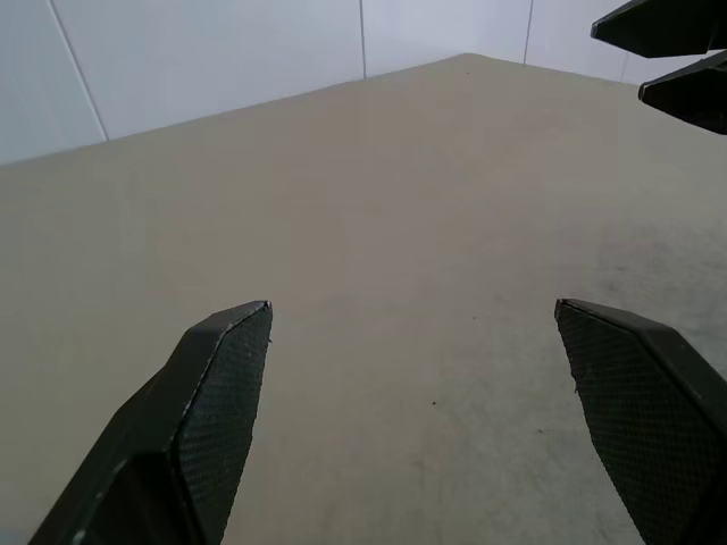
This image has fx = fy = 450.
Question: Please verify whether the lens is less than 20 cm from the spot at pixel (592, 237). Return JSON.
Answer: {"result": false}

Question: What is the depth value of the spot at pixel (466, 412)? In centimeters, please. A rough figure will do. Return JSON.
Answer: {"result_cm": 20}

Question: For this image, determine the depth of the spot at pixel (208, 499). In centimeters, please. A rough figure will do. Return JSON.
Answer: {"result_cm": 7}

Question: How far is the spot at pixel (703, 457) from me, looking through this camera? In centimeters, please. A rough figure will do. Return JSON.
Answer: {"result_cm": 6}

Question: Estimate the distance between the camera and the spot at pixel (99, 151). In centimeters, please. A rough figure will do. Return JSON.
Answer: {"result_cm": 52}

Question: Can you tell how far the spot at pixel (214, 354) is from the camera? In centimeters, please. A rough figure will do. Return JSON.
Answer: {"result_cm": 7}

